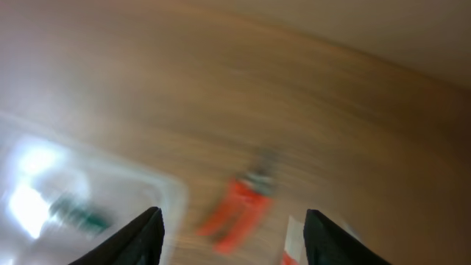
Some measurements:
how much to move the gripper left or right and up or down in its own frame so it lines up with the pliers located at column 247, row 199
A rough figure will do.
right 2 cm and down 17 cm
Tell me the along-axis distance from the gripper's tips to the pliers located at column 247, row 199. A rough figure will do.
about 21 cm
